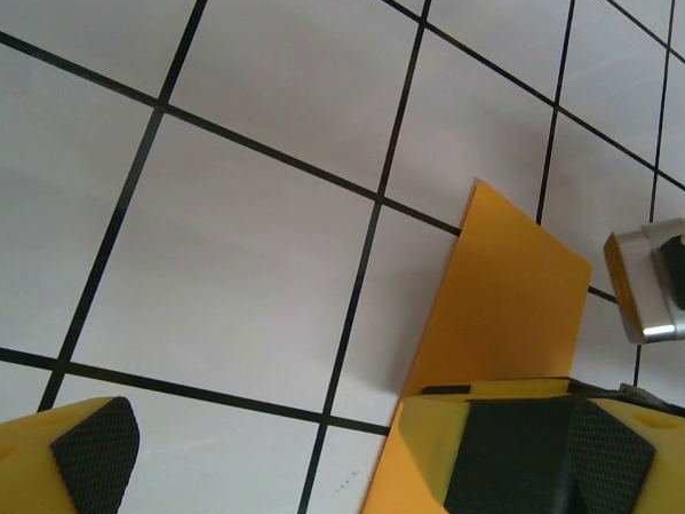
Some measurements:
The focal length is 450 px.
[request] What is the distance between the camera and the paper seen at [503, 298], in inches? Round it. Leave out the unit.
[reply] 9
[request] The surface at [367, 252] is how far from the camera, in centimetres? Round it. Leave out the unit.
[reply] 20
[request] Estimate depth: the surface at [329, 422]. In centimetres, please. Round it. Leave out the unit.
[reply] 19
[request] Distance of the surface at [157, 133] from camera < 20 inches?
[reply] Yes.
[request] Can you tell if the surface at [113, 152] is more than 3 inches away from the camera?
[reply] Yes.
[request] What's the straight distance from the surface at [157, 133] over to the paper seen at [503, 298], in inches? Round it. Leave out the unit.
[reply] 7
